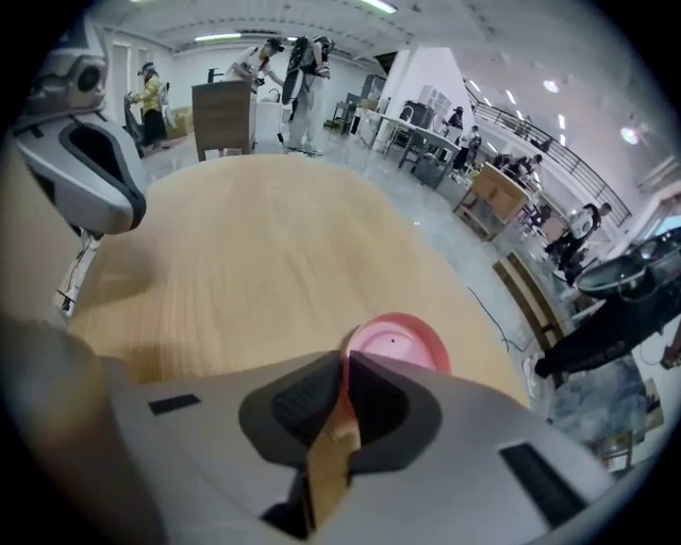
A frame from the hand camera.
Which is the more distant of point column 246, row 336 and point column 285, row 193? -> Point column 285, row 193
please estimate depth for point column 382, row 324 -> 11.9cm
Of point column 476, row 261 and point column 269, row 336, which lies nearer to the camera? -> Point column 269, row 336
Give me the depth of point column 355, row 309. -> 13.7cm
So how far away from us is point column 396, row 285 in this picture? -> 16.3cm
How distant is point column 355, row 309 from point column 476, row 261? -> 162.9cm
